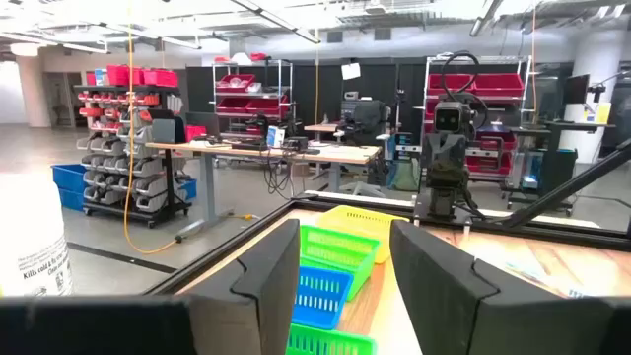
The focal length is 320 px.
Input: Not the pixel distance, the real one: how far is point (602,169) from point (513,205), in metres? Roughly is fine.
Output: I'd say 3.23 metres.
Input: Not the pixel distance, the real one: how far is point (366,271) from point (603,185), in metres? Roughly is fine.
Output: I'd say 4.90 metres.
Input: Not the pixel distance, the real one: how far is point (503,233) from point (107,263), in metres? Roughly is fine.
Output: I'd say 2.43 metres.
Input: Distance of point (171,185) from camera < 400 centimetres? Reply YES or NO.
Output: YES
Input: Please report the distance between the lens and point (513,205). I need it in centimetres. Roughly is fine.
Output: It's 342 centimetres away.
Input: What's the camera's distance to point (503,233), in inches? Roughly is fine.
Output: Around 27 inches.
